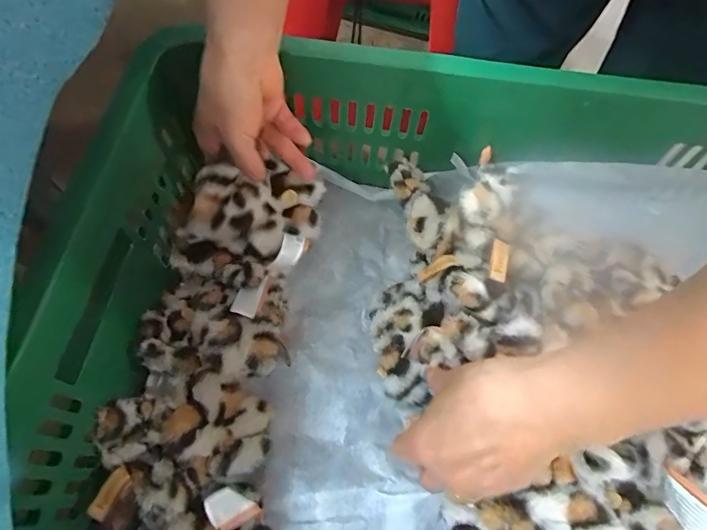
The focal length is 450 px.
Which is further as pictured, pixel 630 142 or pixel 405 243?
pixel 405 243

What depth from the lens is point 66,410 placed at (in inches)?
10.78

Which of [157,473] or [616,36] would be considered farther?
[616,36]

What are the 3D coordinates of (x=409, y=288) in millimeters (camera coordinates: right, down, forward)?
(48, 20, 389)

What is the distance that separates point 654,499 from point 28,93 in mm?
423

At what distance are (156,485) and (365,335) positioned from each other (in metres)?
0.18

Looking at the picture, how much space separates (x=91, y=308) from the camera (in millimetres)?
287

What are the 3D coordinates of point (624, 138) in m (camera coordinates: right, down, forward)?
(0.215, -0.101, 0.361)

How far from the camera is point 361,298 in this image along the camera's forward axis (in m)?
0.40

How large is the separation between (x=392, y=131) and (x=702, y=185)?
0.27 metres

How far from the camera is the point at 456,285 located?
322 millimetres

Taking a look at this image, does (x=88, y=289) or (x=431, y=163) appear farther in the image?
(x=431, y=163)

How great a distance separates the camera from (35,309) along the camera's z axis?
23.9 centimetres

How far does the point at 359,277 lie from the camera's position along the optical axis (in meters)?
0.41

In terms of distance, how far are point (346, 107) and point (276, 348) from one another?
20.1 centimetres

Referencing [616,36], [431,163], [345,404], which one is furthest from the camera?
[616,36]

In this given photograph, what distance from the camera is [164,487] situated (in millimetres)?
298

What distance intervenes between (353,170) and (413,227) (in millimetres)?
107

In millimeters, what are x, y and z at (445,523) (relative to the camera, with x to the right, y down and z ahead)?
(66, 184, 322)

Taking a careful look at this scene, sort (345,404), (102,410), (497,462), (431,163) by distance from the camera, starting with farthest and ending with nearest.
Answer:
(431,163) > (345,404) > (102,410) > (497,462)

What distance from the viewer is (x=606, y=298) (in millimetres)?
335

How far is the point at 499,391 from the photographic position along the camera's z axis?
0.22 m

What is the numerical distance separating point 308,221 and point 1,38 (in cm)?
22.8
